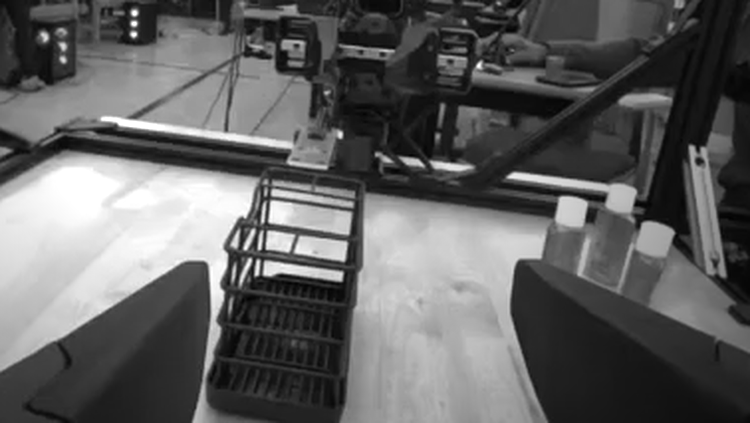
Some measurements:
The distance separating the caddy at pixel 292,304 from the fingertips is 34.6 centimetres.
